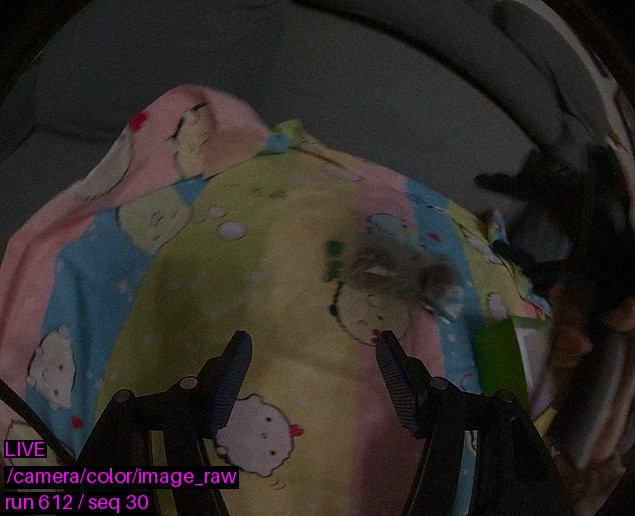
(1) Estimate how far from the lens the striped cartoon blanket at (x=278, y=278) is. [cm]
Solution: 26.0
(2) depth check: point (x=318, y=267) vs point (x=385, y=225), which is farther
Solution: point (x=385, y=225)
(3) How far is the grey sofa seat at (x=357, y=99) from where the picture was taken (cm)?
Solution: 41.2
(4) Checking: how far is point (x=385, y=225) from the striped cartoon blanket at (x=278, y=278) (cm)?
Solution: 21.1
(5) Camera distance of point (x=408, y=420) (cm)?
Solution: 6.9
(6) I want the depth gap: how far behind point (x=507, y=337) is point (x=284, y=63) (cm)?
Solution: 13.0
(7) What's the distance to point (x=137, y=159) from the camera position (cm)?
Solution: 22.0
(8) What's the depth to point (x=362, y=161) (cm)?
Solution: 49.0
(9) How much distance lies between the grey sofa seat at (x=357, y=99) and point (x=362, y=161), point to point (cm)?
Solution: 14.0
